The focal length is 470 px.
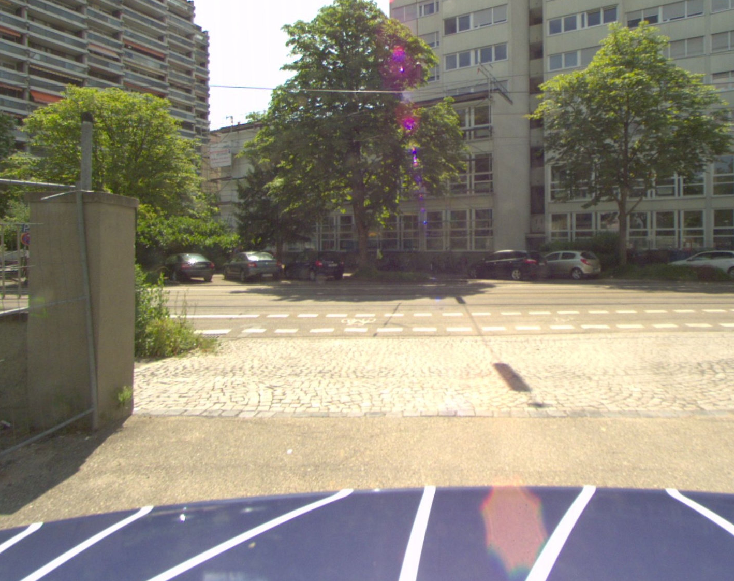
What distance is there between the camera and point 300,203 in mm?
27752

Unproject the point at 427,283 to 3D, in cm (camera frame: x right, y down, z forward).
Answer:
(288, -31, 2101)

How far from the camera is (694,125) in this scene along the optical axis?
63.3 ft

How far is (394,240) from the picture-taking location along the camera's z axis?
3451 centimetres

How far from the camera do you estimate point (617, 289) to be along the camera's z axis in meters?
17.1

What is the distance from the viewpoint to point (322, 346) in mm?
9212

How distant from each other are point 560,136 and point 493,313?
16845 mm

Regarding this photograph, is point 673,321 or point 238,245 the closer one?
point 673,321

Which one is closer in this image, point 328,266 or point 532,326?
point 532,326

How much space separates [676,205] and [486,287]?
71.5ft

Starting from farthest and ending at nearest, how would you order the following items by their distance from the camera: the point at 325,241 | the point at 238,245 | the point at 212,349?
the point at 325,241
the point at 238,245
the point at 212,349

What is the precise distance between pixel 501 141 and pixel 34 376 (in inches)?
1175

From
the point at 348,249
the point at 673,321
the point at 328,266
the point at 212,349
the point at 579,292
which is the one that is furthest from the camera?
the point at 348,249

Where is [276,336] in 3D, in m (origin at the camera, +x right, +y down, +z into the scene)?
(-1.80, 0.93, 10.42)

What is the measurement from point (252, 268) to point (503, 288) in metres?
11.7

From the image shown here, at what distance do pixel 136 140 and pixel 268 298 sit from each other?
1442 cm

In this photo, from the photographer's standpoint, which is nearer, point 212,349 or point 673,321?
point 212,349

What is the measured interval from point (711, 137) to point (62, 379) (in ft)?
77.3

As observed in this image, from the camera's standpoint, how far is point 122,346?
15.0ft

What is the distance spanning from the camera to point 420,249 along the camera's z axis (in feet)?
109

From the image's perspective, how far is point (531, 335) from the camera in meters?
9.30

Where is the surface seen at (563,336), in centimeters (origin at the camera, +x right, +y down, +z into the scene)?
(401, 92, 911)

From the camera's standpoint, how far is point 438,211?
3229 centimetres
